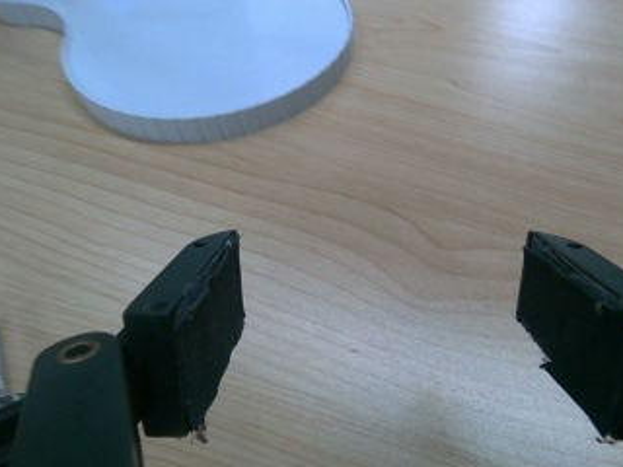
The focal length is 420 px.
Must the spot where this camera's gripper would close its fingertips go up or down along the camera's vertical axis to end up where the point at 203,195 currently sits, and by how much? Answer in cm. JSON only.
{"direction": "up", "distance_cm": 2.4}

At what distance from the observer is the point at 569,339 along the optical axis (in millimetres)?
76

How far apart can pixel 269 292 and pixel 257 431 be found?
1.98 inches

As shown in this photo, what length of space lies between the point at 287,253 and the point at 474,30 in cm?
19.4

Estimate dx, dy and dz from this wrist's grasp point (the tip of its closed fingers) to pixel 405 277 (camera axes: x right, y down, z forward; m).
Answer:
(0.021, 0.011, 0.057)

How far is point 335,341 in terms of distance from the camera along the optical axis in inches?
6.14

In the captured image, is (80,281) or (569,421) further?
(80,281)

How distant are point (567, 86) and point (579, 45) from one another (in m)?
0.042

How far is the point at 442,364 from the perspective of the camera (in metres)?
0.148

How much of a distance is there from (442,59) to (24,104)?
239 mm

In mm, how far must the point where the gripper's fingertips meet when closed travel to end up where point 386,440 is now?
66

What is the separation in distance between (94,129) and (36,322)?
0.108 m

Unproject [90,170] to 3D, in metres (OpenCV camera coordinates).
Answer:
(-0.107, -0.031, 0.215)

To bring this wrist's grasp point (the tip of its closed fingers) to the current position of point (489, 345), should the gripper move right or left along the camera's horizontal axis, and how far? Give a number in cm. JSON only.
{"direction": "right", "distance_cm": 4.8}

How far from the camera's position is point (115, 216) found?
197mm

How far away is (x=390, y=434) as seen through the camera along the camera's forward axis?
0.450ft

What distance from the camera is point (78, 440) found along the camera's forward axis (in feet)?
0.169

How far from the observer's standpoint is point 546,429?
13.3cm

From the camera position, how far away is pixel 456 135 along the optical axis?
0.687ft

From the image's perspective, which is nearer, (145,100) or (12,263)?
(12,263)

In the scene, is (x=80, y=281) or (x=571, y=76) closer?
(x=80, y=281)

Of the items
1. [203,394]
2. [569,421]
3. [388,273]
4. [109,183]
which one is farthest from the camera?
[109,183]

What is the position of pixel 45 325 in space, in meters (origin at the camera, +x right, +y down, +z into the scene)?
(-0.102, 0.036, 0.170)

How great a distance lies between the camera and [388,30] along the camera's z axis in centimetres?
26.4

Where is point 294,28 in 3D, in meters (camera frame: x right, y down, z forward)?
(-0.009, -0.123, 0.253)

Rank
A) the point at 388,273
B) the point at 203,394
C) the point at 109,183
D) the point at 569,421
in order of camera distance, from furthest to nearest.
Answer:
1. the point at 109,183
2. the point at 388,273
3. the point at 569,421
4. the point at 203,394

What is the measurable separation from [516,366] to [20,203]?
0.226m
